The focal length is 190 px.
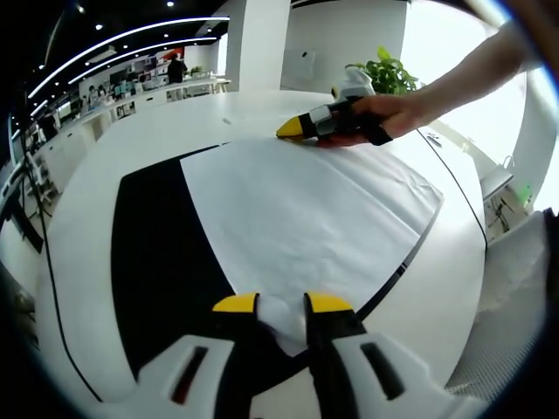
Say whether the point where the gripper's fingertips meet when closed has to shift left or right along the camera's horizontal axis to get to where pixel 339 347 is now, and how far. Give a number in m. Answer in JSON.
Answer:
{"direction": "right", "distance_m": 0.019}

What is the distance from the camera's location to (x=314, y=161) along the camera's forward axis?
257 mm

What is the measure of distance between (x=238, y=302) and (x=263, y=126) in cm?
37.9

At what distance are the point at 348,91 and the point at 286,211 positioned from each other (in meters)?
0.236

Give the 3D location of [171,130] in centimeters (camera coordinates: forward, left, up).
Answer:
(36.0, 26.8, 19.3)

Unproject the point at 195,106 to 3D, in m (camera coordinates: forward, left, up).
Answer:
(0.565, 0.329, 0.395)

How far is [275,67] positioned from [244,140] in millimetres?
2858

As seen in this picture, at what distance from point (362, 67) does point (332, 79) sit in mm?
2146

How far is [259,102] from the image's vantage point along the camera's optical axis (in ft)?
1.992

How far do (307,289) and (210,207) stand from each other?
0.125 m

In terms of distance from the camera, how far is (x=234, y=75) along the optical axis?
2160 millimetres

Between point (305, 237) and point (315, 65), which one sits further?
point (315, 65)

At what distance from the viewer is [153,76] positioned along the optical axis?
266.2 cm

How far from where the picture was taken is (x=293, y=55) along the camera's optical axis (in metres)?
2.477

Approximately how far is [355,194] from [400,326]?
15.6 centimetres

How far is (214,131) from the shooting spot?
350mm

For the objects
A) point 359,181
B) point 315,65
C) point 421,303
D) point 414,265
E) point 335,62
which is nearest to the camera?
point 421,303

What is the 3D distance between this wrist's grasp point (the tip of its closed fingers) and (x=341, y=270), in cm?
5.2

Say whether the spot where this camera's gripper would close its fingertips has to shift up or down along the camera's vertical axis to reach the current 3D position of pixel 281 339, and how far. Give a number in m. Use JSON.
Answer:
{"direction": "down", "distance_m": 0.027}

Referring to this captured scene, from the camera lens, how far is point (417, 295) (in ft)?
0.407

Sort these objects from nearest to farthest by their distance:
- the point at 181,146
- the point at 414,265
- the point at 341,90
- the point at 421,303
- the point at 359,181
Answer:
the point at 421,303 → the point at 414,265 → the point at 359,181 → the point at 341,90 → the point at 181,146

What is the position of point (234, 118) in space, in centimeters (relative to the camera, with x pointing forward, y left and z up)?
(42.4, 12.2, 23.6)

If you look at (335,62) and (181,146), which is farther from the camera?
(335,62)

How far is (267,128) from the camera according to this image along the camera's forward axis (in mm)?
371

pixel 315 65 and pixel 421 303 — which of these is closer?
pixel 421 303

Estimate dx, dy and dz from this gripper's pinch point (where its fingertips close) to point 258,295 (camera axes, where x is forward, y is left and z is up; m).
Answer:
(0.005, 0.020, -0.002)

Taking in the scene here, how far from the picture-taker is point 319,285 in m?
0.130
